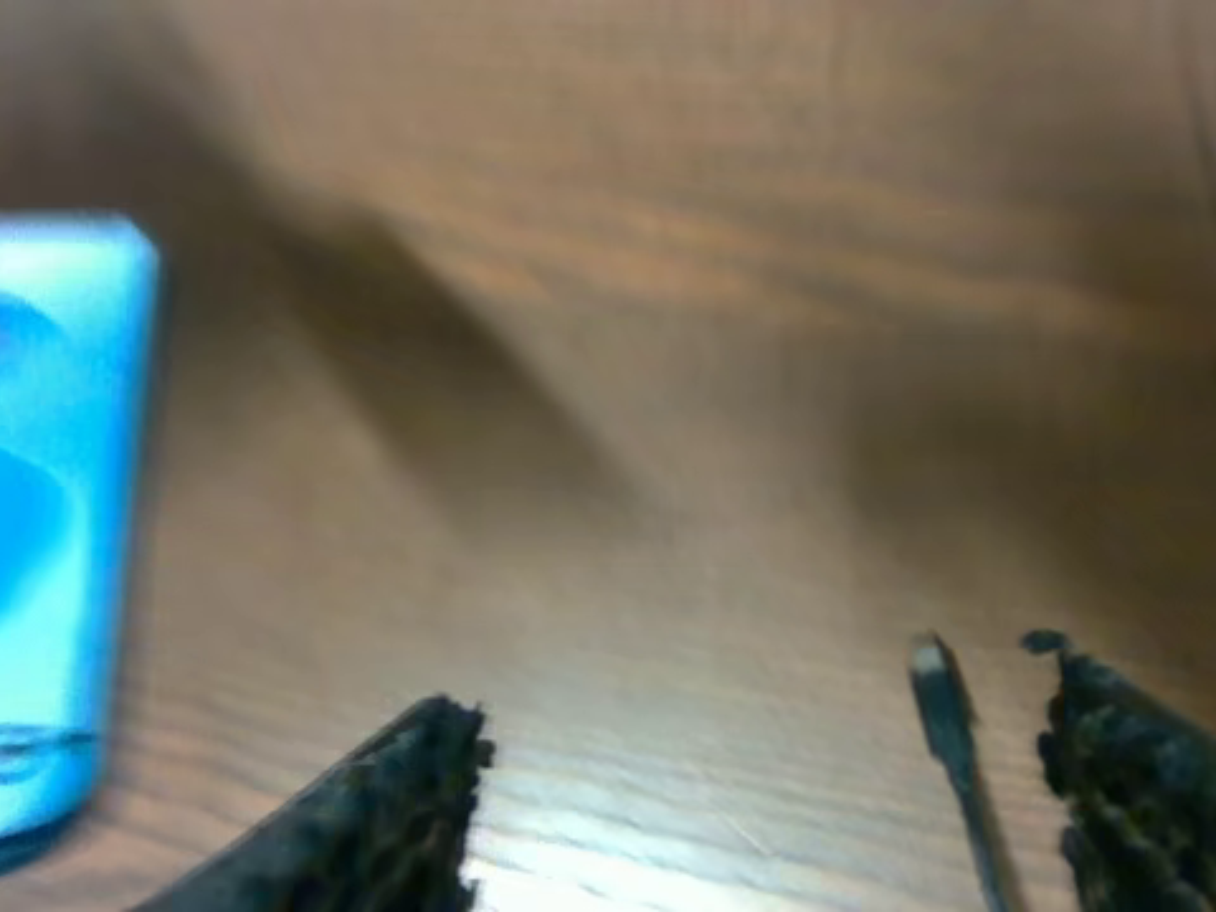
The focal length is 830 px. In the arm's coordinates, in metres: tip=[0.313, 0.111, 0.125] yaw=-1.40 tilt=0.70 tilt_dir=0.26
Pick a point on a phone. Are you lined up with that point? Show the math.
Phone: at (44, 282)
Going straight down, the gripper lands at: (773, 709)
Error right in the image ≈ -0.250 m
Error up in the image ≈ 0.139 m
Image right, in the arm's axes = (cos(yaw), sin(yaw)) = (cos(-1.40), sin(-1.40)) = (0.170, -0.985)
Image up, in the arm's axes = (-sin(yaw), cos(yaw)) = (0.985, 0.170)
Move = error right * image right + error up * image up = -0.250 * (0.170, -0.985) + 0.139 * (0.985, 0.170) = (0.094, 0.270) m
Goal = tip + move = (0.313, 0.111) + (0.094, 0.270) = (0.407, 0.381) m
Distance to move = sqrt(0.094^2 + 0.270^2) = 0.286 m
Lined up (within 0.02 m)? 0.286 >= 0.02, so no
